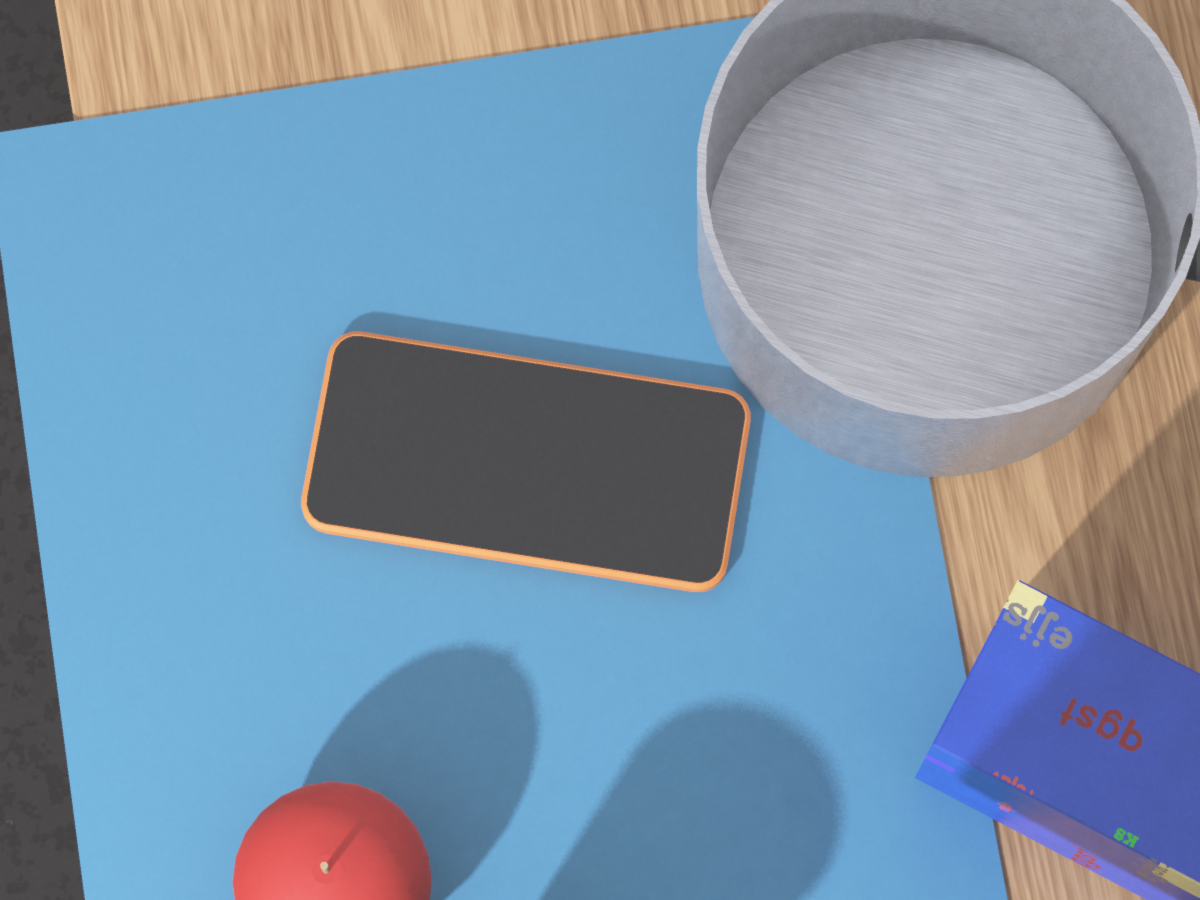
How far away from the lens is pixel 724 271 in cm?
127.2

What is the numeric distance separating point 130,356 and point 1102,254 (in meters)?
0.35

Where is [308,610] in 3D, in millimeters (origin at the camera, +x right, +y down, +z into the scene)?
(-102, 56, 1342)

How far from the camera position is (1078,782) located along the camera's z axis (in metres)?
1.26

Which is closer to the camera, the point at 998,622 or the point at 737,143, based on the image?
the point at 998,622

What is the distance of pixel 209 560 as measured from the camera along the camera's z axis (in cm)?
134.7

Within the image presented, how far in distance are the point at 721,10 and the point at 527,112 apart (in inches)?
3.17

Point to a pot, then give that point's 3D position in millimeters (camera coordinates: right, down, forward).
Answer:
(943,220), at (123, -82, 1371)

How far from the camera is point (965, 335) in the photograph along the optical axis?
4.467 feet

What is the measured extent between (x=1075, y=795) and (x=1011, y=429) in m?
0.12

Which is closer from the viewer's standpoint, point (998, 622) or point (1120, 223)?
point (998, 622)

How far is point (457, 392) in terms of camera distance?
4.437 feet

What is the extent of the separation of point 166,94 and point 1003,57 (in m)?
0.30

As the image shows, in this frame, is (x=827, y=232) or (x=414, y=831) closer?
(x=414, y=831)

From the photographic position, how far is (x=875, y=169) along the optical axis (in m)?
1.38

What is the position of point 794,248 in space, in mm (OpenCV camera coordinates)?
(69, -72, 1369)

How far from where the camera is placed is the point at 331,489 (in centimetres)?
134.4

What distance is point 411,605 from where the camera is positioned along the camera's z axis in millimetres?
1343
